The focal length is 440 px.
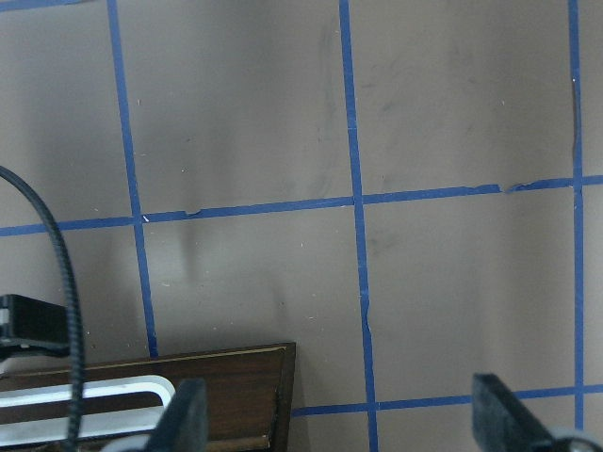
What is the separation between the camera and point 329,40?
1.511ft

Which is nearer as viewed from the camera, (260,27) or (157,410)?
(157,410)

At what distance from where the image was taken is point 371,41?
18.12 inches

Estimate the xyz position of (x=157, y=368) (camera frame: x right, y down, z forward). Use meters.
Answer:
(-0.157, 0.152, 0.473)

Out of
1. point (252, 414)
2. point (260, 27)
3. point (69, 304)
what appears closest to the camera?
point (69, 304)

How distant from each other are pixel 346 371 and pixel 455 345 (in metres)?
0.128

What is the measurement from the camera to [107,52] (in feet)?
1.524

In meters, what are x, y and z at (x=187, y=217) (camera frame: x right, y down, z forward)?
(-0.127, -0.012, 0.484)

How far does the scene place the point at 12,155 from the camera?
0.478 metres

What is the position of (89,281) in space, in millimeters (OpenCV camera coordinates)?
(-241, 60, 493)

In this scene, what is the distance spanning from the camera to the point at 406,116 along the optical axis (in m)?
0.469

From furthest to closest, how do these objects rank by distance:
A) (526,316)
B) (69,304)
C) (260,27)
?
(526,316) > (260,27) > (69,304)

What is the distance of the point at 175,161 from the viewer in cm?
47.7

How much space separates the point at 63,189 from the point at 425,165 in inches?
15.65

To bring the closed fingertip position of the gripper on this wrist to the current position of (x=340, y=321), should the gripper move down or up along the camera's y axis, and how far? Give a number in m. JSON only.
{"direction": "down", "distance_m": 0.048}

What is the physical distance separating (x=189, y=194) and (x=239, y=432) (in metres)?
0.253

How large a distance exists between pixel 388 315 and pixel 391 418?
12.3cm

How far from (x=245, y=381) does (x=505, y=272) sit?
1.000 feet

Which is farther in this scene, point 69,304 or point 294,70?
point 294,70

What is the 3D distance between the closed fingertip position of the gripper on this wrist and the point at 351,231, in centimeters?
33.0

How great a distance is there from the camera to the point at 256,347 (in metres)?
0.494

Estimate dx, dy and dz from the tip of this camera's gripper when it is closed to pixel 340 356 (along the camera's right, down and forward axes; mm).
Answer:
(31, 89, 339)

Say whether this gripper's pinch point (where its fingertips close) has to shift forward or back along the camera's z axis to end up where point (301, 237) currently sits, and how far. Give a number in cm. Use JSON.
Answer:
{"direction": "forward", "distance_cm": 32.5}

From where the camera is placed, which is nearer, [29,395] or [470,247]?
[29,395]

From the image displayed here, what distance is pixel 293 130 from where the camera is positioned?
18.58 inches

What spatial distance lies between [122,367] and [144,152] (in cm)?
24.0

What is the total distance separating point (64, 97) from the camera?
1.543 feet
